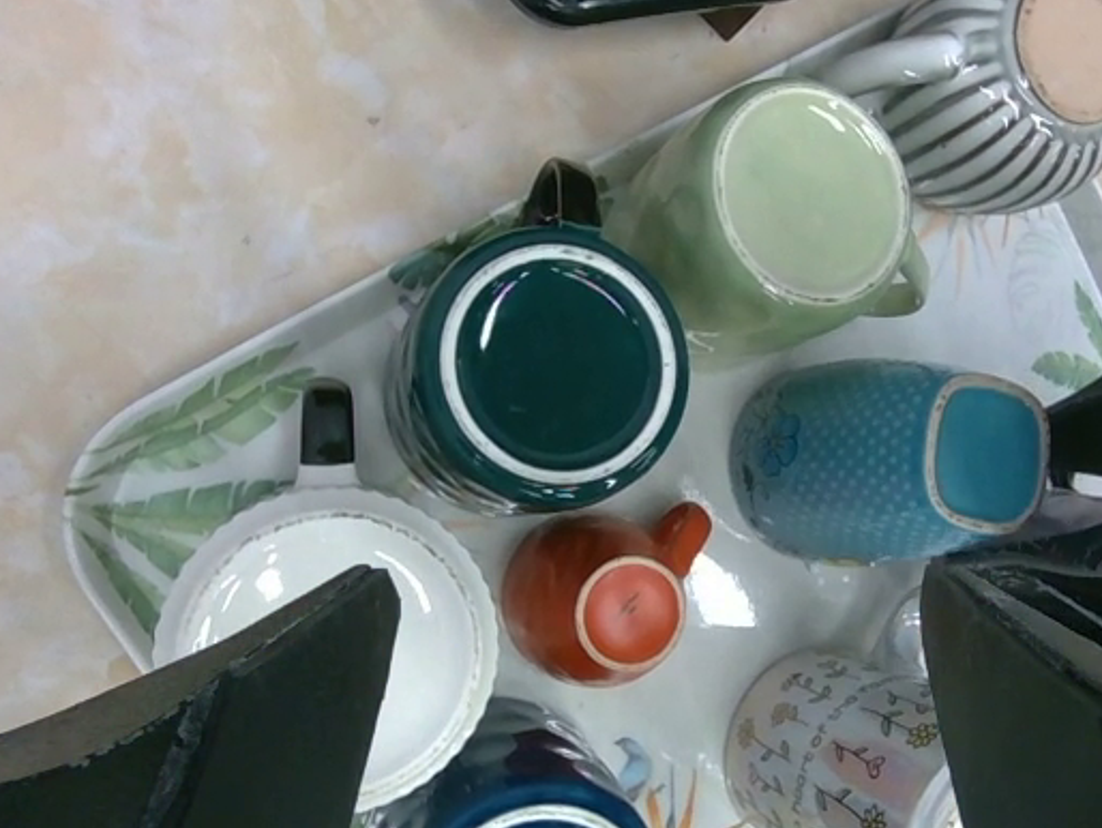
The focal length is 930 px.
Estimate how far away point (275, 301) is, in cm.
32.3
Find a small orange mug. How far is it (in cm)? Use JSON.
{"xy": [590, 590], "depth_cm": 29.9}
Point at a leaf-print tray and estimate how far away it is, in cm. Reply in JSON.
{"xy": [1038, 316], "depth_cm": 44.0}
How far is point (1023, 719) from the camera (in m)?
0.108
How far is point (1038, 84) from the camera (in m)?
0.344
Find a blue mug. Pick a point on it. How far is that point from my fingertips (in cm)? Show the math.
Where the fingertips would meet: pixel (654, 593), depth ≈ 14.9 cm
Blue mug: pixel (888, 455), depth ≈ 29.0 cm
Ahead = object depth - fingertip depth = 29.0 - 14.9 = 14.1 cm
Right of the fingertips ≈ 7.3 cm
Down from the fingertips ≈ -2.4 cm
Straight-line distance = sqrt(ahead^2 + right^2 + down^2) = sqrt(14.1^2 + 7.3^2 + (-2.4)^2) = 16.1 cm
